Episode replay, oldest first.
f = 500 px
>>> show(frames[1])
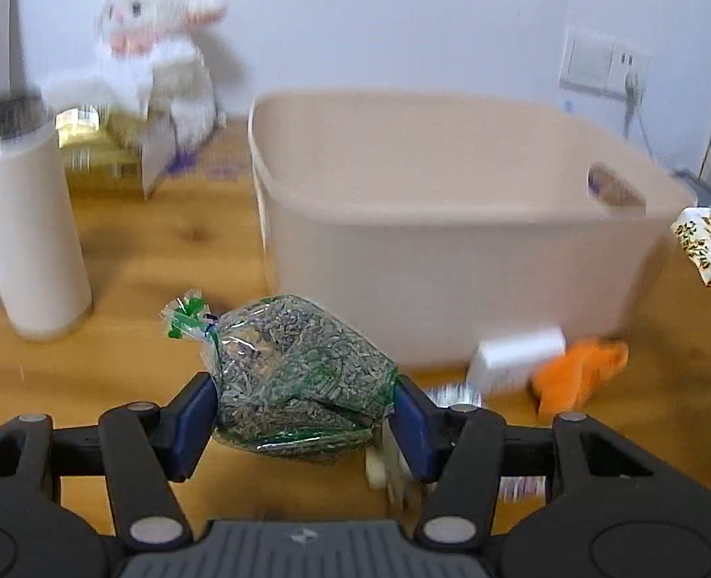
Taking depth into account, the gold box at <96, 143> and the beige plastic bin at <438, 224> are 14 inches apart.
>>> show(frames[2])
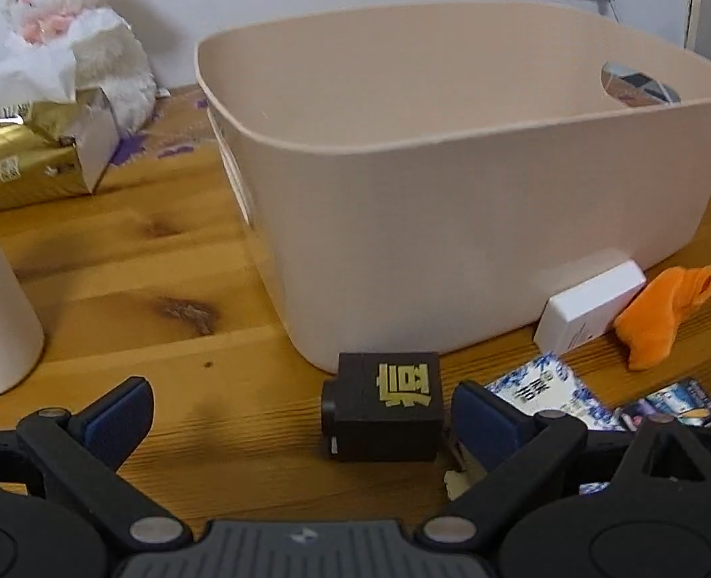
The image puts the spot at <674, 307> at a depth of 8 inches.
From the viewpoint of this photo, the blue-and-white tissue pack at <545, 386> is 7 inches away.
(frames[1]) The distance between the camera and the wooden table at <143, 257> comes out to 14 inches.
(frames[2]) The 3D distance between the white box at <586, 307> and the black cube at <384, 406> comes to 4 inches.
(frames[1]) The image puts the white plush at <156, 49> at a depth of 17 inches.
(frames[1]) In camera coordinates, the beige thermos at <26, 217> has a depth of 9 inches.
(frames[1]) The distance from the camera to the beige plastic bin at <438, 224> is 8 inches.
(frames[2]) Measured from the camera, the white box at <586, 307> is 8 inches away.
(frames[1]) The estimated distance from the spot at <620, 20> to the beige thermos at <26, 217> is 30 inches.
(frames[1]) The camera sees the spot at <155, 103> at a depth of 18 inches.
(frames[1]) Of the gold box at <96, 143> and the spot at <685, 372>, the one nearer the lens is the spot at <685, 372>.
